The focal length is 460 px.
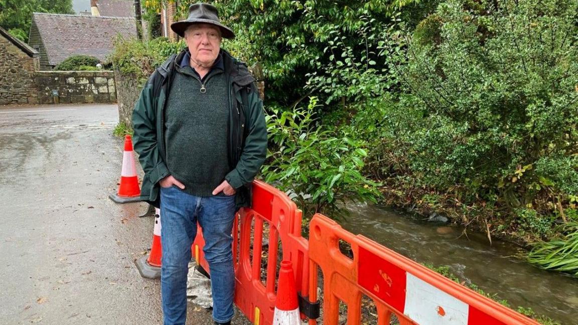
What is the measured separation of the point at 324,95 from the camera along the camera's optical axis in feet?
28.4

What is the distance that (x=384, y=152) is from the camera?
655 centimetres

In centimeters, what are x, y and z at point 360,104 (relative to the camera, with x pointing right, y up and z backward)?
(107, 87, -683)

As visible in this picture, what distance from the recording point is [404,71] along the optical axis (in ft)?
17.5

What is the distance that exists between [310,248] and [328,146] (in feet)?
5.32

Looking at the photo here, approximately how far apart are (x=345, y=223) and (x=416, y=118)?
156cm

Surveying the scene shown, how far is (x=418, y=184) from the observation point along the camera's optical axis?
5.77 m

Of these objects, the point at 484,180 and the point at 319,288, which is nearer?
the point at 319,288

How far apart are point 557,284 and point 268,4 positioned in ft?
19.0

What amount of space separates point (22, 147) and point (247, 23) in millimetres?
5968

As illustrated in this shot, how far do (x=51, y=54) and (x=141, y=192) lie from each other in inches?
1405

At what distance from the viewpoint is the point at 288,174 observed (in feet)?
11.8

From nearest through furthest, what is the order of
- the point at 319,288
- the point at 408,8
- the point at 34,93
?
the point at 319,288 → the point at 408,8 → the point at 34,93

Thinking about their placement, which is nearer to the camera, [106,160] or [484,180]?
[484,180]

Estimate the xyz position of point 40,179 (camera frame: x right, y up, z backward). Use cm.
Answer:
(-403, -27, -741)

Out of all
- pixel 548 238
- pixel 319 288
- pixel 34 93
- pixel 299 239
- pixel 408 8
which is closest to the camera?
pixel 299 239

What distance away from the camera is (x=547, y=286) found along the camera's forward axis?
4.30 meters

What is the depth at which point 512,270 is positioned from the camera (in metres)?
4.57

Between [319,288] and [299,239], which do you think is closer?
[299,239]

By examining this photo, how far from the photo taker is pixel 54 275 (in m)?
4.06

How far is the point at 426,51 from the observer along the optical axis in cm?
509

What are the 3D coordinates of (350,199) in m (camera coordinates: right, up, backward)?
(0.60, -0.36, -4.42)

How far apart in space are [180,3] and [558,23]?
7264mm
